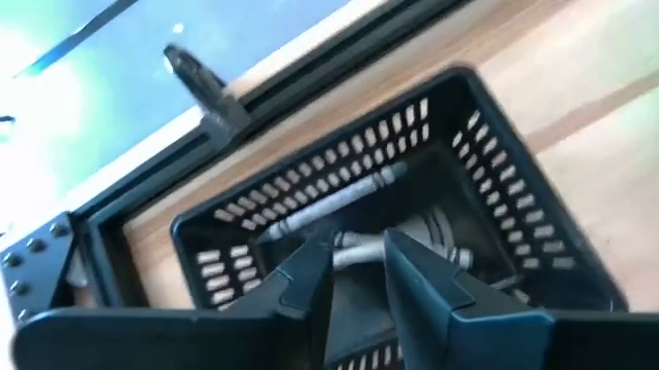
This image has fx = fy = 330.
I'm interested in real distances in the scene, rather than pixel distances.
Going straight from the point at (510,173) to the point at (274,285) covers 11.2cm.
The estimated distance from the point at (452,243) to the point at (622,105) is 11.2cm.
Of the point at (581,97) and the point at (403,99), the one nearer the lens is the point at (403,99).
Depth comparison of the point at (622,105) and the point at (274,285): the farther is the point at (622,105).
